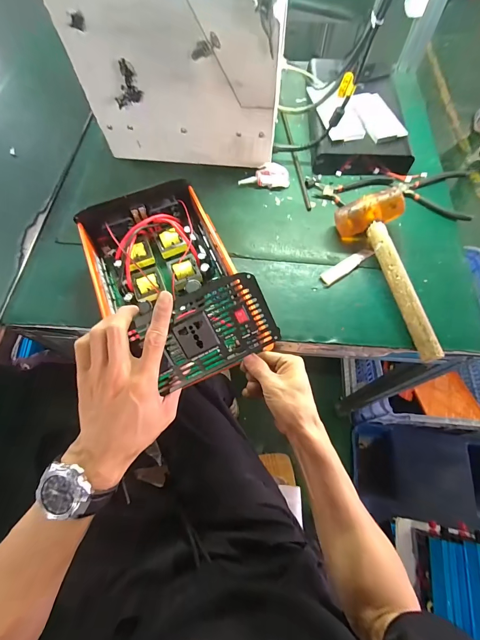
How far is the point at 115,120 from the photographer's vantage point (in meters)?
0.533

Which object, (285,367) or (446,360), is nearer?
(285,367)

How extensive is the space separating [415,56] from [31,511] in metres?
1.084

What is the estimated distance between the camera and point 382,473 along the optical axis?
94.1 cm

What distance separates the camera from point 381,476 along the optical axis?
3.087 ft

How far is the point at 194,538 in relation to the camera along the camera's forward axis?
1.467 feet

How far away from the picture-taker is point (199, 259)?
1.539ft

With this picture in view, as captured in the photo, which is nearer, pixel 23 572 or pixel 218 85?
pixel 23 572

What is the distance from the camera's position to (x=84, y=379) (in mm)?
299

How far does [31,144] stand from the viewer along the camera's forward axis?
2.166 ft

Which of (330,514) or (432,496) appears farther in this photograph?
(432,496)

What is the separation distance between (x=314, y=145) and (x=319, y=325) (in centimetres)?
36.3

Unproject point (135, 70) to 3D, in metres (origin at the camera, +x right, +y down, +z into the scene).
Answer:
(-0.159, -0.380, 0.456)

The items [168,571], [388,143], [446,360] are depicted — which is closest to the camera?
[168,571]

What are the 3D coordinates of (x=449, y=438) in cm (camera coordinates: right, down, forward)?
(63.1, 35.8, 90.4)

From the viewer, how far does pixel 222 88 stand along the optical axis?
469 mm

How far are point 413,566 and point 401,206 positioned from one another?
755 mm

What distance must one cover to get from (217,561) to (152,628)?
0.110 m

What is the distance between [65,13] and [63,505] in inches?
23.42

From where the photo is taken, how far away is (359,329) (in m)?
0.456

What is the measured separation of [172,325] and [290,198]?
0.386 metres

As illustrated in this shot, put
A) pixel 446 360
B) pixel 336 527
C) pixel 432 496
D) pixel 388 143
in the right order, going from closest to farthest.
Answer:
pixel 336 527, pixel 446 360, pixel 388 143, pixel 432 496

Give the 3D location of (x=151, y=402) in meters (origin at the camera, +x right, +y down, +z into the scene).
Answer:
(-0.089, 0.083, 0.302)
